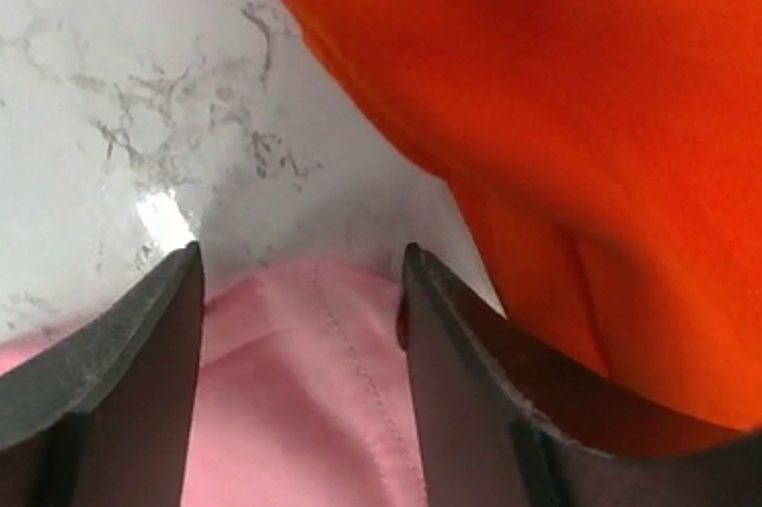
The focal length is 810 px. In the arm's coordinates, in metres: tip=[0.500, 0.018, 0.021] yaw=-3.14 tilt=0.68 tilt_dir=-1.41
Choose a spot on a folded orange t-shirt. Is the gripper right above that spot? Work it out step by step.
Folded orange t-shirt: at (643, 15)
Spot straight below the gripper: (304, 260)
Gap right in the picture ≈ 0.043 m
Gap up in the picture ≈ 0.048 m
Picture right, in the arm's axes = (cos(yaw), sin(yaw)) = (cos(-3.14), sin(-3.14)) = (-1.000, -0.002)
Picture up, in the arm's axes = (-sin(yaw), cos(yaw)) = (0.002, -1.000)
Move = gap right · picture right + gap up · picture up = 0.043 · (-1.000, -0.002) + 0.048 · (0.002, -1.000) = (-0.043, -0.048) m
Goal = tip + move = (0.500, 0.018) + (-0.043, -0.048) = (0.457, -0.030) m
Distance to move = √((-0.043)² + (-0.048)²) = 0.064 m
Lined up (within 0.02 m)? 0.064 ≥ 0.02, so no
